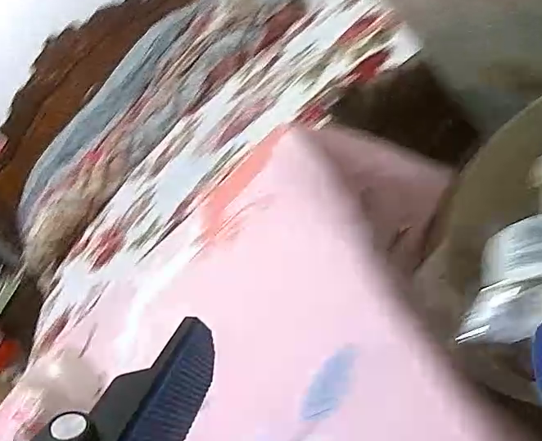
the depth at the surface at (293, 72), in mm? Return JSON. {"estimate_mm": 1032}
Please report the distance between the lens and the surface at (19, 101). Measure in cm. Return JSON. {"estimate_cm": 221.0}
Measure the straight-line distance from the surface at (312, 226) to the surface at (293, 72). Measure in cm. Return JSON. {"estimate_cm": 76.3}
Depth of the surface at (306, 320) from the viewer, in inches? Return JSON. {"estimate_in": 10.6}
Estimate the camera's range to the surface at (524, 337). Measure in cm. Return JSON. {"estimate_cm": 19.0}
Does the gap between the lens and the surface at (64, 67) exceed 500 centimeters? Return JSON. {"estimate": false}
